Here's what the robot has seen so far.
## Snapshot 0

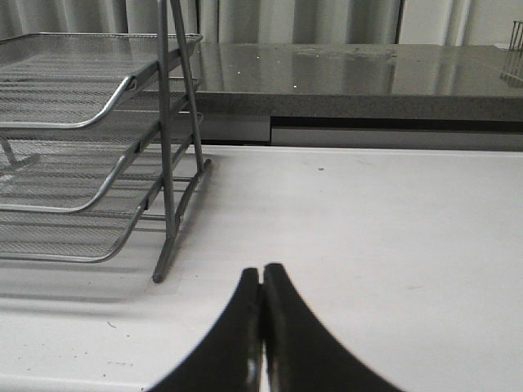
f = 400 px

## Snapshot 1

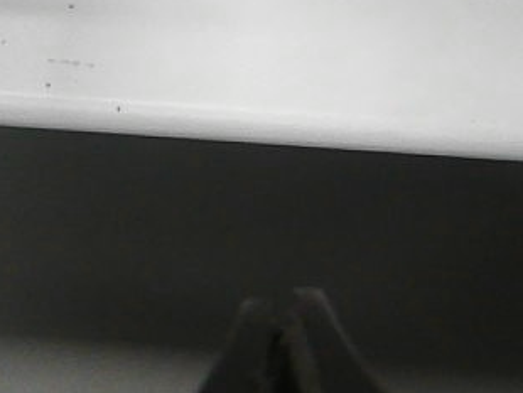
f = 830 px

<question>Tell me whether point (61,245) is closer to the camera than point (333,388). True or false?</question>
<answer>False.</answer>
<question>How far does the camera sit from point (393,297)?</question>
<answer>About 41.2 inches.</answer>
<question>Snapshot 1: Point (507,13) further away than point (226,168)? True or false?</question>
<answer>False.</answer>
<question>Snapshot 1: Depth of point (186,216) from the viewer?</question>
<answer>About 42.6 inches.</answer>
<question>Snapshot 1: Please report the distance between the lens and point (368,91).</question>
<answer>About 13.6 inches.</answer>
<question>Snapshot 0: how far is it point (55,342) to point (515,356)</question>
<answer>About 14.3 inches.</answer>
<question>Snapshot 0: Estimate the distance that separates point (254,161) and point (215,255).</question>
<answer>About 9.9 inches.</answer>
